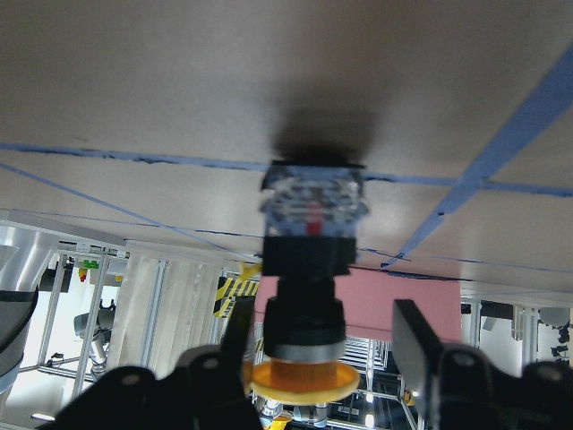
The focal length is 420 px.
Vertical direction from the gripper's centerline to the button @ (309, 268) in wrist view = up
the button @ (309, 268) depth (from camera) (centimeters) = 15
